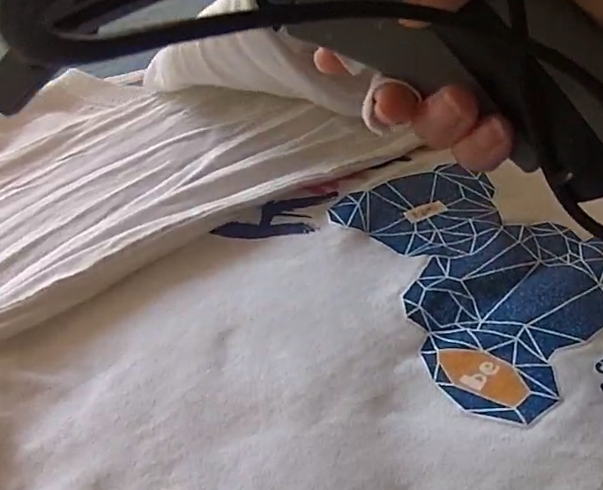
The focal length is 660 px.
Operator: Find how much deeper the blue faceted bear at column 500, row 297 is than the T-shirt at column 324, row 420 in this image. Tell me briefly.
Robot: by 3.7 cm
Operator: depth from camera for the spot at column 600, row 284
Tell me briefly.
Robot: Around 21.0 cm.
Operator: The spot at column 593, row 27 is how far from the camera? Tell me briefly.
Robot: It's about 15.9 cm away.
Operator: What distance is there between the T-shirt at column 324, row 420 and the spot at column 494, row 282? Tell me briefly.
Robot: Around 8.0 cm, point to point.
